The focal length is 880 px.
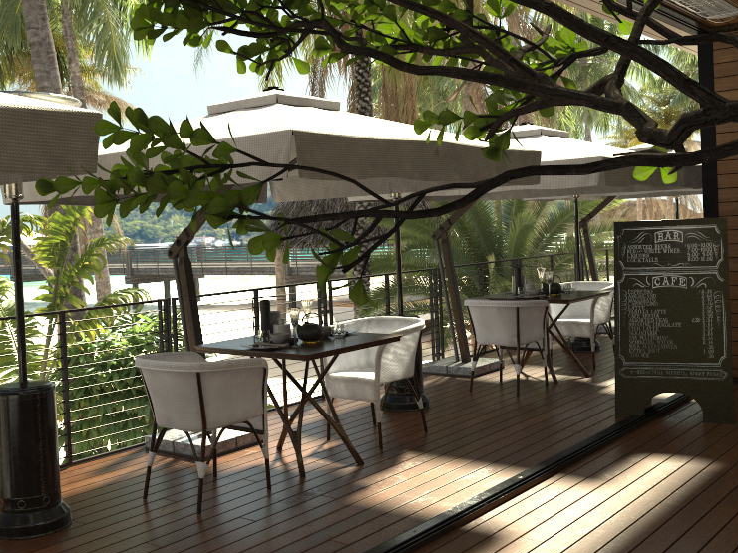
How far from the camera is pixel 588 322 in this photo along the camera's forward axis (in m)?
8.50

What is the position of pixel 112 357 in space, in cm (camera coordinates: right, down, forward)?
(-334, 105, 1137)

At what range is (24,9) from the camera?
12091 mm

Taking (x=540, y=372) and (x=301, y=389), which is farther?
(x=540, y=372)

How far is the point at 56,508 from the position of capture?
4359 mm

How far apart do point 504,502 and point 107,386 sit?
788cm

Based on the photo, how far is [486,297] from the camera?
26.6 ft

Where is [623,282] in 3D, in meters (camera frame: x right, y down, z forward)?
(1.86, 0.04, 6.58)

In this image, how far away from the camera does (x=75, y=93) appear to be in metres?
24.1

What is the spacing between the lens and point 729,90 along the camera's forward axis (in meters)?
7.55

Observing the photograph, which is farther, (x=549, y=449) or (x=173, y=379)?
(x=549, y=449)

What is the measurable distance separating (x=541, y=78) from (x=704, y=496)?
168 inches

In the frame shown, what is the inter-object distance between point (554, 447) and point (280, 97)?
276 centimetres

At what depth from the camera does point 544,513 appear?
4.41 metres

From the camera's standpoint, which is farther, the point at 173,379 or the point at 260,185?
the point at 173,379

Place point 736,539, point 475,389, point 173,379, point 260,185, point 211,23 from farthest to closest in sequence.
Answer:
point 475,389 → point 173,379 → point 736,539 → point 211,23 → point 260,185

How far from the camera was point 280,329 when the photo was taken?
5.49 metres

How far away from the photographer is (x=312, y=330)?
210 inches

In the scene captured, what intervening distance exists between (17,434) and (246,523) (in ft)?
3.93

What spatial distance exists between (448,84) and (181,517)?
44.9 metres

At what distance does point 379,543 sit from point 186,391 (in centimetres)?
126

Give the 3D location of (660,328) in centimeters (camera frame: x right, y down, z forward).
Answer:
(207, 37, 643)

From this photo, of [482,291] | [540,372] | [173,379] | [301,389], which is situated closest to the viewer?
[173,379]
